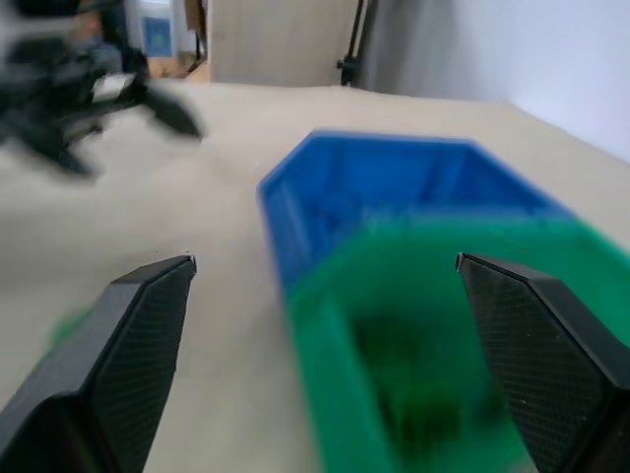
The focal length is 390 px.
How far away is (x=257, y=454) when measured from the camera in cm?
16.7

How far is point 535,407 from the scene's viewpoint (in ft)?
0.230

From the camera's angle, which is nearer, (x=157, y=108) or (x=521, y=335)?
(x=521, y=335)

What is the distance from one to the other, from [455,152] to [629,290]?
16.8 cm

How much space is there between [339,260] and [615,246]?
0.154 m

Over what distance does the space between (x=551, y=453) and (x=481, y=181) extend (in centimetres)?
27.0

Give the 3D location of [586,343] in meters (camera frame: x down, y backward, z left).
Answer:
(0.017, -0.061, -0.044)

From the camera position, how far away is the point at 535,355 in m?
0.070

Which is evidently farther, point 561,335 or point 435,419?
point 435,419

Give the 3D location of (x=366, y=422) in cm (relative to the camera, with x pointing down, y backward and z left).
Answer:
(6.9, -14.3, -2.1)

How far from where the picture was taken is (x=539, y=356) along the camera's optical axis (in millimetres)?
69

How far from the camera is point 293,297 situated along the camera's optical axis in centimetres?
20.6

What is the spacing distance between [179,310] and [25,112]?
0.197 metres

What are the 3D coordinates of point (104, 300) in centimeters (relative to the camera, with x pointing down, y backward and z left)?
(1.2, -7.0, 3.7)

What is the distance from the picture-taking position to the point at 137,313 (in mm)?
68

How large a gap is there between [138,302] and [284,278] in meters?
0.151

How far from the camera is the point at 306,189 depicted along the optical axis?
12.10 inches

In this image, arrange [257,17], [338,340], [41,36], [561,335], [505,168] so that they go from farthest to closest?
[257,17] > [505,168] > [41,36] > [338,340] > [561,335]

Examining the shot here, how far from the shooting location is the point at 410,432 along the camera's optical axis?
0.172 metres

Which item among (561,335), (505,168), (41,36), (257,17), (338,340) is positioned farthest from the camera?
(257,17)

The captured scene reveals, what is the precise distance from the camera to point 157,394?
75 mm

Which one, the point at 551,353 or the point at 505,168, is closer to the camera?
the point at 551,353

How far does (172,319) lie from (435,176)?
291 millimetres
